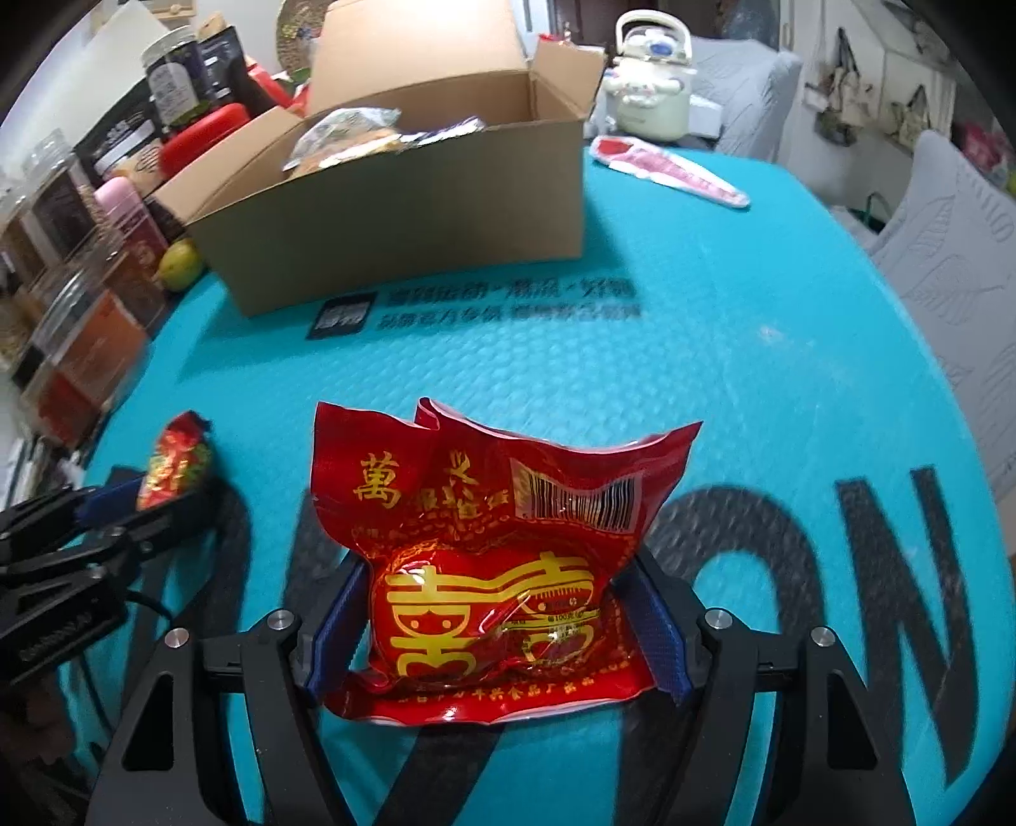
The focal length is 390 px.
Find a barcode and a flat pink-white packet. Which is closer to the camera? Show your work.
Barcode: pixel (577, 501), depth ~ 7.9 cm
Flat pink-white packet: pixel (673, 168), depth ~ 24.7 cm
Depths: 7.9 < 24.7
Closer: barcode
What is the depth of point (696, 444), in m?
0.134
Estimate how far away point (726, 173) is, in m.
0.249
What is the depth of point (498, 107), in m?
0.265
